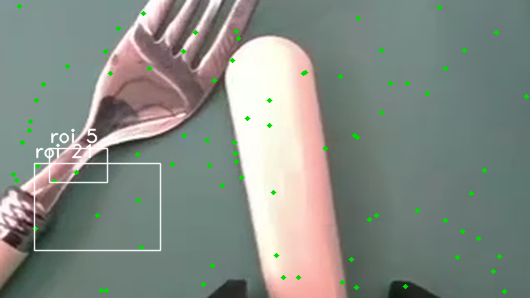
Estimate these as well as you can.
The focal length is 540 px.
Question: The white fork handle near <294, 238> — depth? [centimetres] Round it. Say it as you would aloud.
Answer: Ten centimetres

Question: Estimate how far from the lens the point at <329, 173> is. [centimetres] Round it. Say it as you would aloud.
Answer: Eleven centimetres

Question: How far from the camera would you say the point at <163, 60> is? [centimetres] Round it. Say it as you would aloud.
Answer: Eleven centimetres

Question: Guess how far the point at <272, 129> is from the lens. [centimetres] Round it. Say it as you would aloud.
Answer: Ten centimetres

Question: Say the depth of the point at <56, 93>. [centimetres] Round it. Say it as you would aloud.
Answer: Twelve centimetres

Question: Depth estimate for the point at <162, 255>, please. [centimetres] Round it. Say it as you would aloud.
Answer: Ten centimetres

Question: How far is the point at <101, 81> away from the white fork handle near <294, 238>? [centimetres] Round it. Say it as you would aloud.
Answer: Five centimetres

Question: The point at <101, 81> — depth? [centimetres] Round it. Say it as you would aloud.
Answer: Eleven centimetres

